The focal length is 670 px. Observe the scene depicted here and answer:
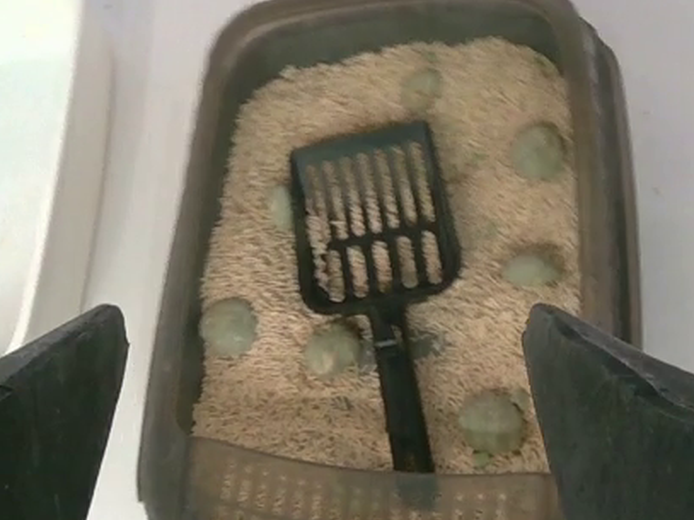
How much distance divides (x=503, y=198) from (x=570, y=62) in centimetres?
10.3

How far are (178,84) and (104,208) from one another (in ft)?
0.385

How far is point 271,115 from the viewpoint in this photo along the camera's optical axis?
1.493 ft

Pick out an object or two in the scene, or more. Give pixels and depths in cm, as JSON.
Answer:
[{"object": "scoop", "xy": [374, 217], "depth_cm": 43.6}]

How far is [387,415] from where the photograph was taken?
14.98 inches

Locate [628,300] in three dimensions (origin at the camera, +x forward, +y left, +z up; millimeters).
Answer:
(327, -137, -20)

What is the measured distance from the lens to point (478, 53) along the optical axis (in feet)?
1.419

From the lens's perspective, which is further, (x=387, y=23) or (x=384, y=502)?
(x=387, y=23)

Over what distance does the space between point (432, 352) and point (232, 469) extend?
0.455 ft

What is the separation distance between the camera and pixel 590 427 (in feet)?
0.356

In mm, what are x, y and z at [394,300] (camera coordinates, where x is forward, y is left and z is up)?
(404, -29, -25)

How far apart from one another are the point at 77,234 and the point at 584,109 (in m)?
0.339

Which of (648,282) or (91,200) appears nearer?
(648,282)

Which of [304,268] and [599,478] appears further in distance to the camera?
[304,268]

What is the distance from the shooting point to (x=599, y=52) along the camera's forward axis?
0.354m

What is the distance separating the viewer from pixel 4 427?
0.296 ft

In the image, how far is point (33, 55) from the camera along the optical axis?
1.920 ft

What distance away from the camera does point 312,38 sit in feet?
1.400
